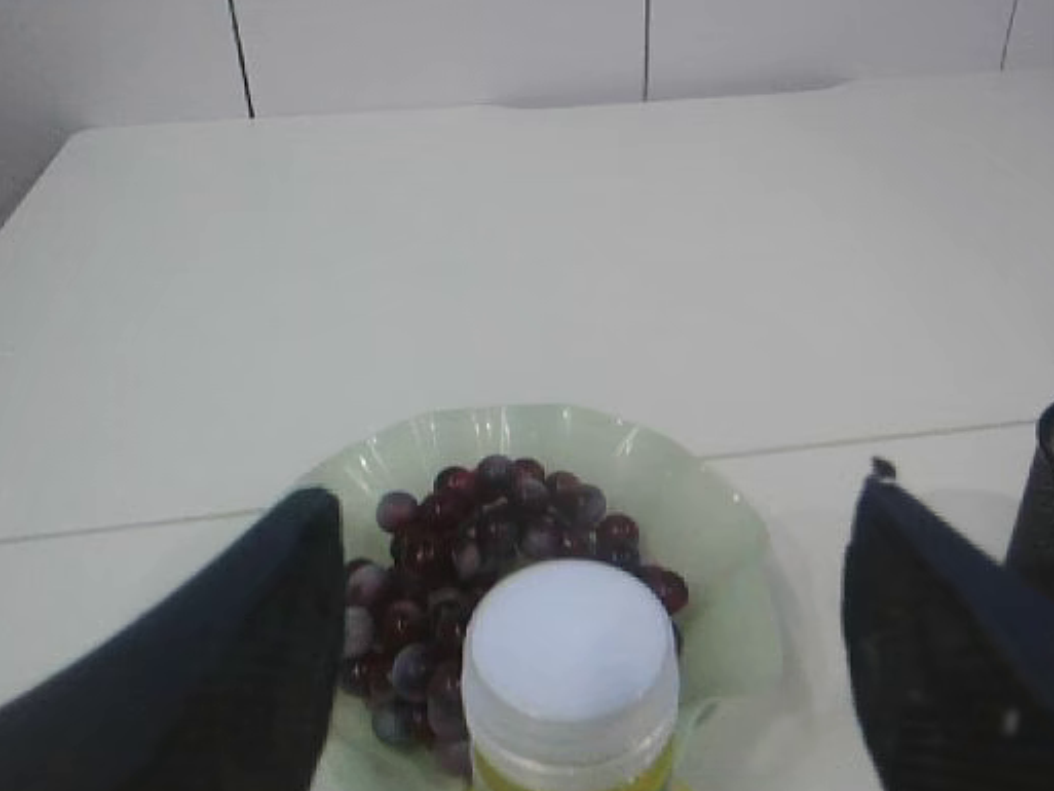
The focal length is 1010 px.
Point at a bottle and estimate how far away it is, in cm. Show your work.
Pixel: (570, 662)
Opposite edges: (463, 690), (678, 687)
Size in the image = sqrt((678 - 463)^2 + (690 - 687)^2) = 215 px
Physical size: about 4.0 cm
Distance = focal length * physical size / size in the image = 1010 * 4.0 / 215 = 18.8 cm
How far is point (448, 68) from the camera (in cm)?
98.9
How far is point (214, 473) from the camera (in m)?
0.537
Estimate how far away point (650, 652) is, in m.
0.188
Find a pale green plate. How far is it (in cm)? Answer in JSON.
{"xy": [703, 531], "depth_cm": 44.1}
